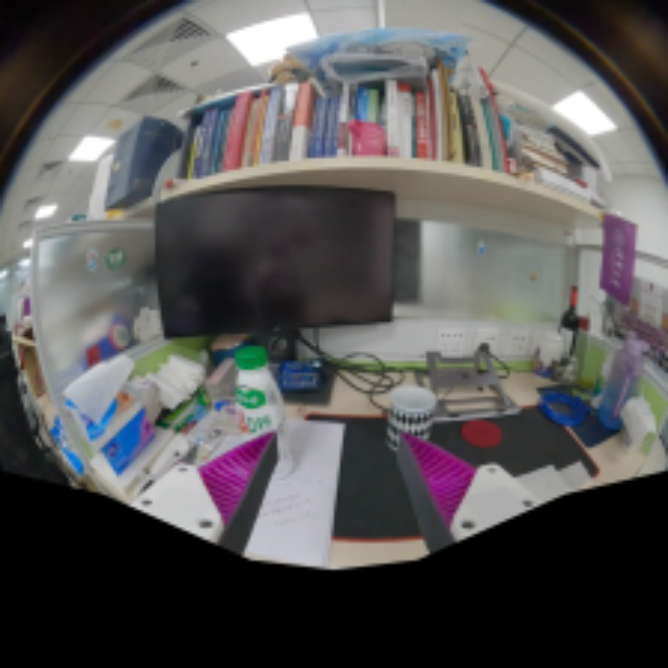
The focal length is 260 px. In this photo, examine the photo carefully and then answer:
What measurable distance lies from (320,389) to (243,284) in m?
0.303

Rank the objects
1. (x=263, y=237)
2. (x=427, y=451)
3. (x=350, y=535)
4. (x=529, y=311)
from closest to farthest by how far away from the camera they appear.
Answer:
(x=427, y=451)
(x=350, y=535)
(x=263, y=237)
(x=529, y=311)

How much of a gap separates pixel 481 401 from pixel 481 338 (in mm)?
204

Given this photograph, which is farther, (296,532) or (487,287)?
(487,287)

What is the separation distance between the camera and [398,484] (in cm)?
33.9

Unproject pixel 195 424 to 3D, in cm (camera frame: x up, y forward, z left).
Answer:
(-19.0, 45.6, 28.9)

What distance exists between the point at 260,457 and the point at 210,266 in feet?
1.668

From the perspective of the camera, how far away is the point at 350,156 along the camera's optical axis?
399 millimetres

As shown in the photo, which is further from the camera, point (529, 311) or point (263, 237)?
point (529, 311)

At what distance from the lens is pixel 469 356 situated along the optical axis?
658 mm

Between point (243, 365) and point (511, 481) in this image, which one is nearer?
point (511, 481)

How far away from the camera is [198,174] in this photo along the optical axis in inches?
18.45

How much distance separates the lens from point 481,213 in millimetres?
572

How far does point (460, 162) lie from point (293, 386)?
24.22 inches

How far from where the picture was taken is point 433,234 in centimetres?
62.3

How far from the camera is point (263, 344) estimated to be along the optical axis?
67.3 cm

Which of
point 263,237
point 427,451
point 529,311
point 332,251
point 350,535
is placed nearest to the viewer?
point 427,451

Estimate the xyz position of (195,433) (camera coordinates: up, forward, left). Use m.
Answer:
(-0.193, 0.416, 0.267)

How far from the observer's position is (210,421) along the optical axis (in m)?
0.456

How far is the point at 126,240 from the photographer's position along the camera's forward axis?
410mm

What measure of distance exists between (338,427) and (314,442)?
0.063 m

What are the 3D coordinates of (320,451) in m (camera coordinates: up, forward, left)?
(-0.206, 0.417, 0.026)

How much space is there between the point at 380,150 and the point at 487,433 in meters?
0.566
